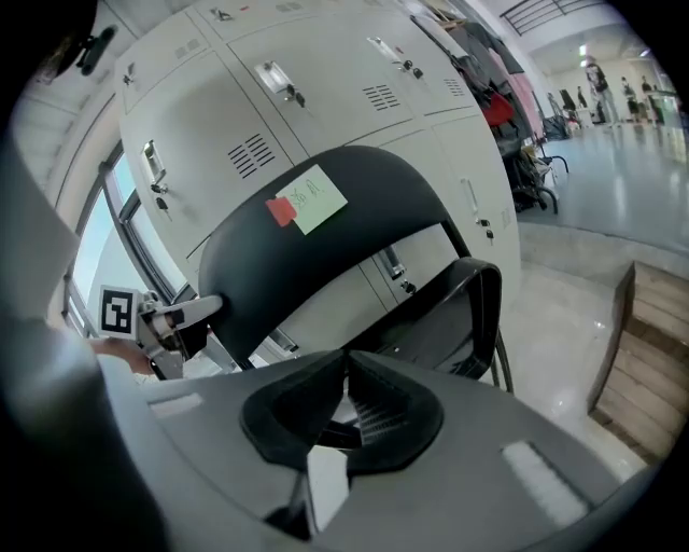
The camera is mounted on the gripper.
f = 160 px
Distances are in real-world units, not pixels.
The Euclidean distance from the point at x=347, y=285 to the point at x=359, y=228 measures 12.6 cm.
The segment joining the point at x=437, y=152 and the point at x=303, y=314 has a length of 45.8 cm.
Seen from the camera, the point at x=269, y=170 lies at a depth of 22.9 cm.
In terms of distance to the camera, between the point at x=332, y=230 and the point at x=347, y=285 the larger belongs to the point at x=347, y=285.
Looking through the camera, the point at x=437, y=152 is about 29.4 cm away.
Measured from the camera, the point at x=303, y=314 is 30.5 cm away.
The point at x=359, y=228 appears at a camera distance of 22.7 cm.
